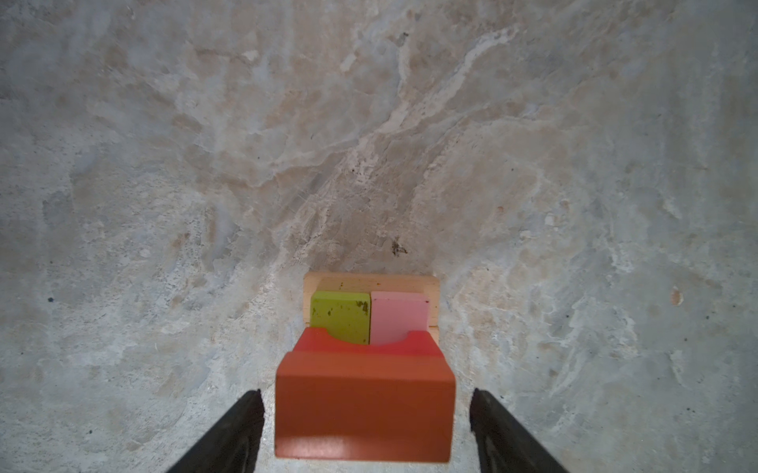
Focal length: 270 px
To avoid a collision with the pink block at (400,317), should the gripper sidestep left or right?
left
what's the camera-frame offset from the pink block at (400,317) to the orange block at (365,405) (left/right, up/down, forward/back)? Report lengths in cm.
2 to the left, then 2 down, then 4 back
